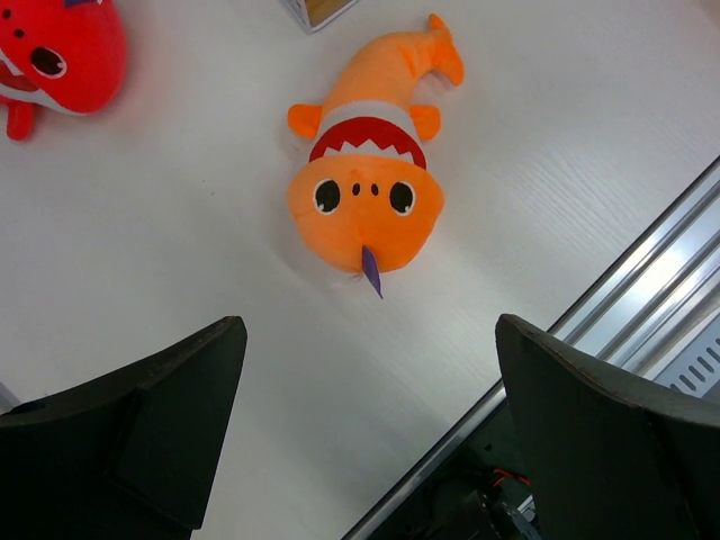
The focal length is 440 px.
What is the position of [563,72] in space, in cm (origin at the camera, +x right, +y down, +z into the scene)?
(17.3, -17.4, 38.2)

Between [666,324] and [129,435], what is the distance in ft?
1.399

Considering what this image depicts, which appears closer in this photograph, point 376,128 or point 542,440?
point 542,440

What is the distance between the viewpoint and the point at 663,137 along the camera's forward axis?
37.9 cm

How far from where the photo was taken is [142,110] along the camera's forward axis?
0.400 meters

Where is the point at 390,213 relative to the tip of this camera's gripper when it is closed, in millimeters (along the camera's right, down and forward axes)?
(16, -59, 154)

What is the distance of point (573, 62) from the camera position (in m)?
0.382

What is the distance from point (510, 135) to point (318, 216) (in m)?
0.196

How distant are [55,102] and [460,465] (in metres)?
0.456

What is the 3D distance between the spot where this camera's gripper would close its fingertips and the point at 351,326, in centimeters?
24.6

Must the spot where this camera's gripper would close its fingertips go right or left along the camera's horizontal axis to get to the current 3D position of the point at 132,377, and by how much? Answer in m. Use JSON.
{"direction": "left", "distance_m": 0.050}

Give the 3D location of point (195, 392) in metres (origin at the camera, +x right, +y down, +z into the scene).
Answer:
(-0.043, 0.030, 0.109)

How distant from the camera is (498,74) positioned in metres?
0.385

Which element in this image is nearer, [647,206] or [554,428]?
[554,428]

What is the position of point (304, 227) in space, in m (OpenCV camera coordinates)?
(-0.045, -0.031, 0.319)

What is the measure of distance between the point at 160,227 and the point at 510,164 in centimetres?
32.0

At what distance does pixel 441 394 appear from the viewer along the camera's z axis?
15.34 inches

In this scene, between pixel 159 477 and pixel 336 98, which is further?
pixel 336 98

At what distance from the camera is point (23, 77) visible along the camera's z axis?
340 mm

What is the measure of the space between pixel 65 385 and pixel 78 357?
1.15 inches

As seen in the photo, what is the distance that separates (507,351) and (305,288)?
0.277m

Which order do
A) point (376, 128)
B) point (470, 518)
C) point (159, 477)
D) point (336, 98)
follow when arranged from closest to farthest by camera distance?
point (159, 477) → point (470, 518) → point (376, 128) → point (336, 98)

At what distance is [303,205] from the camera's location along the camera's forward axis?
0.312 m

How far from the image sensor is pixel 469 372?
15.29 inches

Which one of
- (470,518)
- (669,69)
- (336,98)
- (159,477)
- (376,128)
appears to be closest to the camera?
(159,477)

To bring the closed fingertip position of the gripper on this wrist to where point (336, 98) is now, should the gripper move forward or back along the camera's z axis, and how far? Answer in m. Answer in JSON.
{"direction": "forward", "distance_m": 0.185}

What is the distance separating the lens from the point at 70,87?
345 mm
